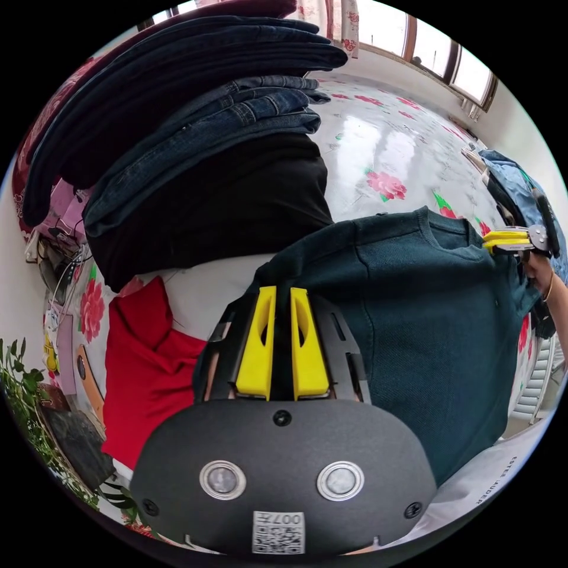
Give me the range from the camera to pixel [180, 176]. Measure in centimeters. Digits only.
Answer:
14.6
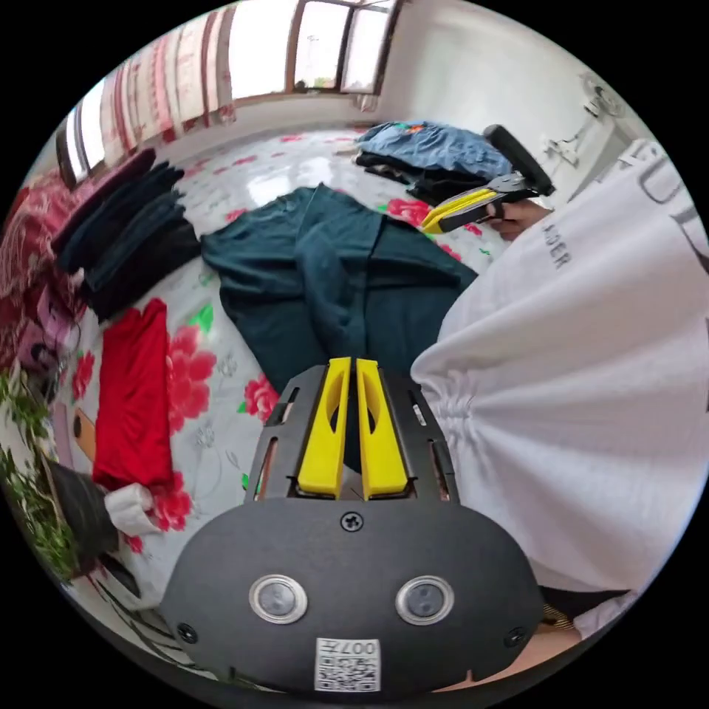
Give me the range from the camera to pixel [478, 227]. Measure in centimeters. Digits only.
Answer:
60.1
